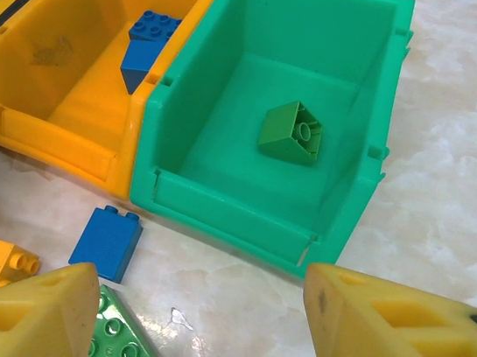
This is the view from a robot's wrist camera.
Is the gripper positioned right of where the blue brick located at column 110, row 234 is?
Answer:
Yes.
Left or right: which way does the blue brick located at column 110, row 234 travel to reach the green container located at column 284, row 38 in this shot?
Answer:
Right.
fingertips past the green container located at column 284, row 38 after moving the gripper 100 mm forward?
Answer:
No.
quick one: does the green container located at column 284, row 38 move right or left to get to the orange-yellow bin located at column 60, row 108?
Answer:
Left.
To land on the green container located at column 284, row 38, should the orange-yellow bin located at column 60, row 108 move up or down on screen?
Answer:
Up.
